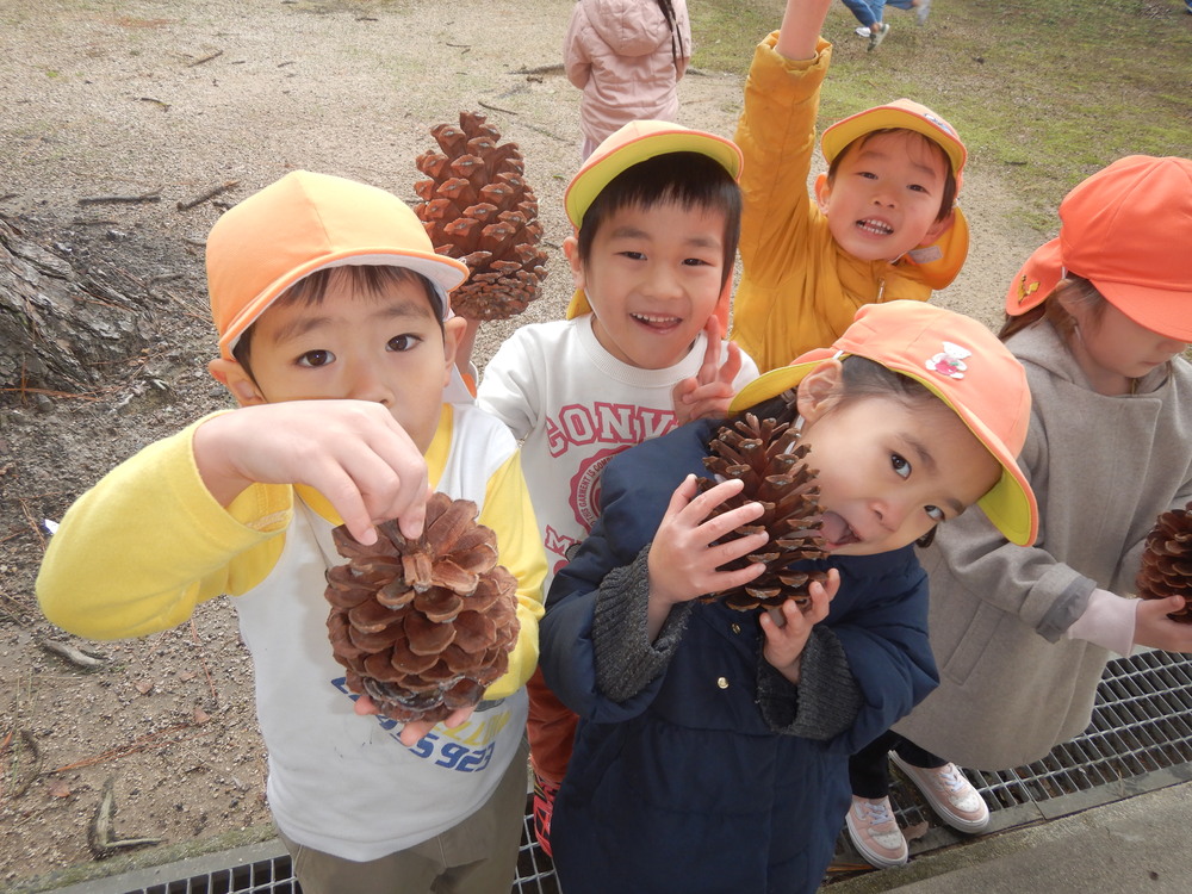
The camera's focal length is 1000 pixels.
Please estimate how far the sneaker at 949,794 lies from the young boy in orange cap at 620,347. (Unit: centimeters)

Approximately 71.1 centimeters.

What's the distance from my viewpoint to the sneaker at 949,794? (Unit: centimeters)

Approximately 125.5 centimeters.

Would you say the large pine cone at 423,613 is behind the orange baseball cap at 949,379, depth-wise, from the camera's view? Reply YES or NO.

NO.

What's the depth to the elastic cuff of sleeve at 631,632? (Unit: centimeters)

Approximately 77.4 centimeters.

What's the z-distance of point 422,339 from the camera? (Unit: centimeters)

Approximately 76.5 centimeters.

